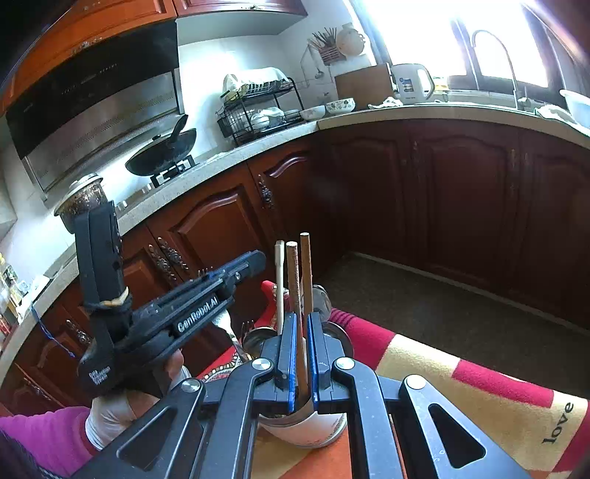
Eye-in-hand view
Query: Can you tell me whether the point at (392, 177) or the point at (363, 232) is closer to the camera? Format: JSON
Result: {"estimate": "point at (392, 177)"}
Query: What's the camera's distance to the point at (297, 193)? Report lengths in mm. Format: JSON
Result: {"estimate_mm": 925}
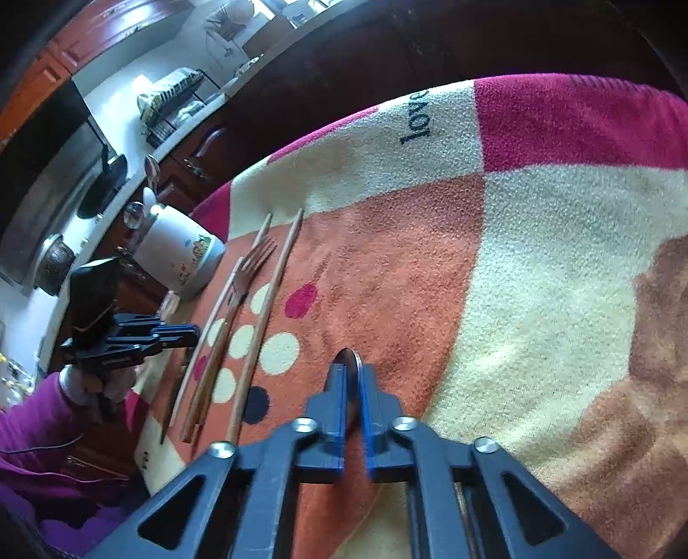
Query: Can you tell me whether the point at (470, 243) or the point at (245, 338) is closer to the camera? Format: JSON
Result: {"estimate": "point at (470, 243)"}
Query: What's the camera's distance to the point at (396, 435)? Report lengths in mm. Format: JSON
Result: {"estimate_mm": 73}
